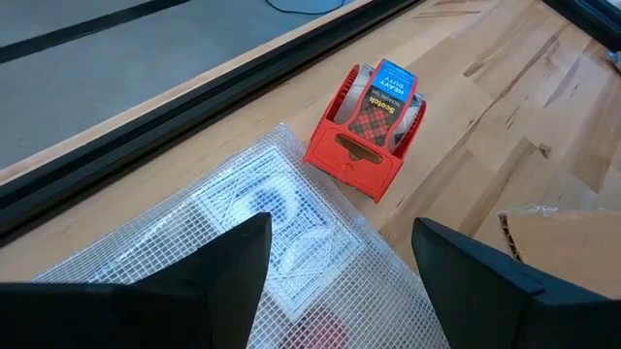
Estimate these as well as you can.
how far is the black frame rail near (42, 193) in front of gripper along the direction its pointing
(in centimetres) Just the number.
6.3
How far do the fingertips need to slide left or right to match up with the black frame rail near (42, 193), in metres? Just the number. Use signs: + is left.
+0.162
